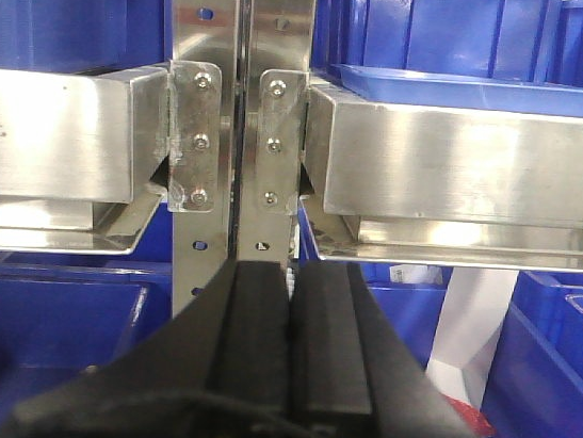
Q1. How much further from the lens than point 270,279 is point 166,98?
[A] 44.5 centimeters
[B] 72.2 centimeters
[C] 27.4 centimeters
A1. C

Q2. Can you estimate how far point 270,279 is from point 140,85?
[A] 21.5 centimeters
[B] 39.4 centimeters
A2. A

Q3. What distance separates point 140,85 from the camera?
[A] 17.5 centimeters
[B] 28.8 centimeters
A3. B

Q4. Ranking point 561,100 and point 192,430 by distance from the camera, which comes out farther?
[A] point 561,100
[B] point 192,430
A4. A

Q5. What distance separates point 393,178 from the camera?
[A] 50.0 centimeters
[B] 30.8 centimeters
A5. B

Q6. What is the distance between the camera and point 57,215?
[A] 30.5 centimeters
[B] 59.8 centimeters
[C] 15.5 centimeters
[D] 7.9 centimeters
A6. A

